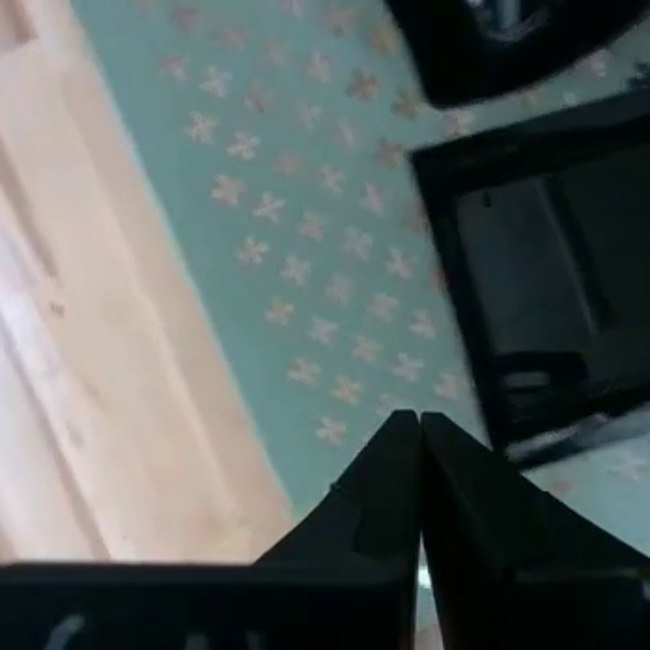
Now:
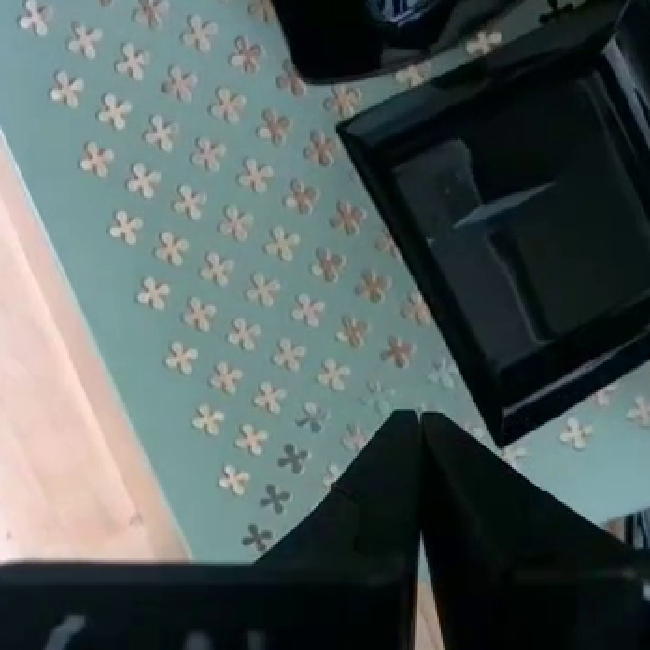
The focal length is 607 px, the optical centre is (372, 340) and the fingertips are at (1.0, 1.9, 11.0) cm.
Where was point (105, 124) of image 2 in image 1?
[234, 156]
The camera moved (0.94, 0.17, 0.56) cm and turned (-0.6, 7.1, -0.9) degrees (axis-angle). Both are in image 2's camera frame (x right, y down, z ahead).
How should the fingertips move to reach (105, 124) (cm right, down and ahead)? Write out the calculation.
Same point in image 1: (234, 156)
Lens distortion: small
Without the rotation = (234, 156) rotated by (0.6, -7.1, 0.9) degrees = (155, 139)
Disparity in x = 155 - 105 = 50 px
Pixels from centre = 155 - 372 = -217 px
Depth = (focal length × move right - pixels from centre × move ahead) / disparity = (607 × 0.94 - (-217) × 0.56) / 50 = (570.58 - (-121.52)) / 50 = 692.1 / 50 = 13.8 cm
Right of the camera = (x - centre x) × depth / focal length = (105 - 372) × 13.8 / 607 = -6.1 cm
Down from the camera = (y - centre y) × depth / focal length = (124 - 340) × 13.8 / 607 = -4.9 cm
From the fingertips = (right, down, depth) - fingertips = (-6.1, -4.9, 13.8) - (1.0, 1.9, 11.0) = (-7.1, -6.8, 2.8) cm
Would the fingertips close on that exact spot? no
